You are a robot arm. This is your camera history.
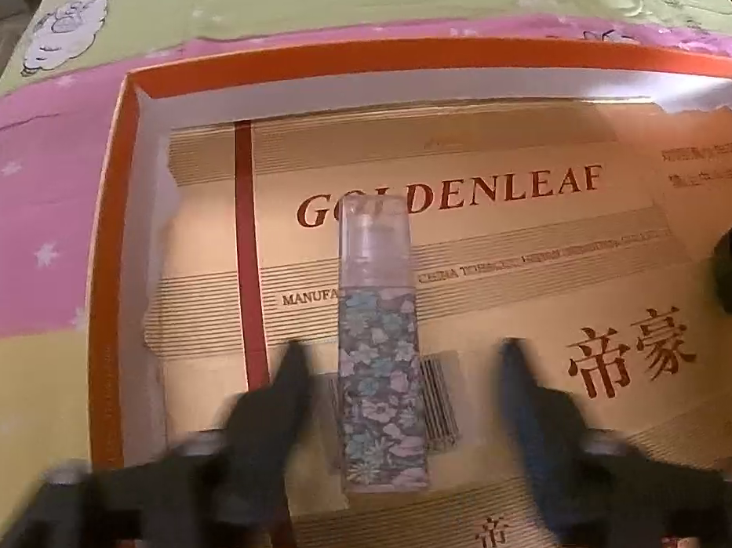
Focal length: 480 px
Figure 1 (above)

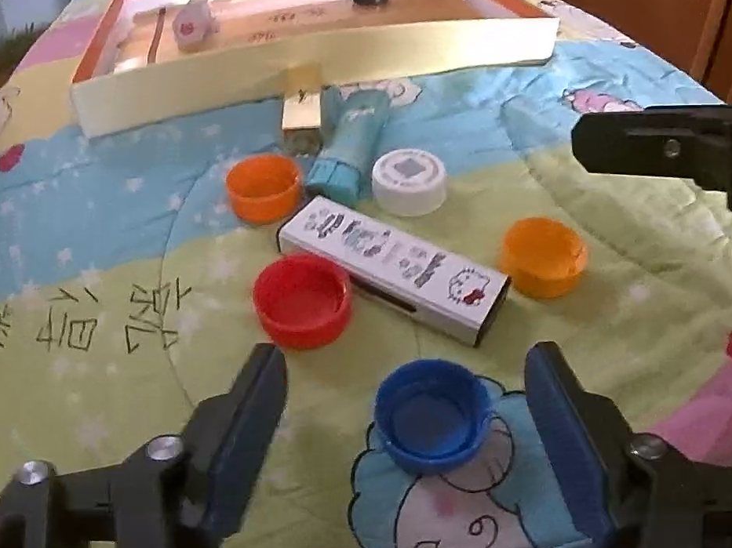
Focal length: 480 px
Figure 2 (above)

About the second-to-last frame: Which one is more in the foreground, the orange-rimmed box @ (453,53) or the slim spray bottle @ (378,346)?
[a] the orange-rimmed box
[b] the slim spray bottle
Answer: [b]
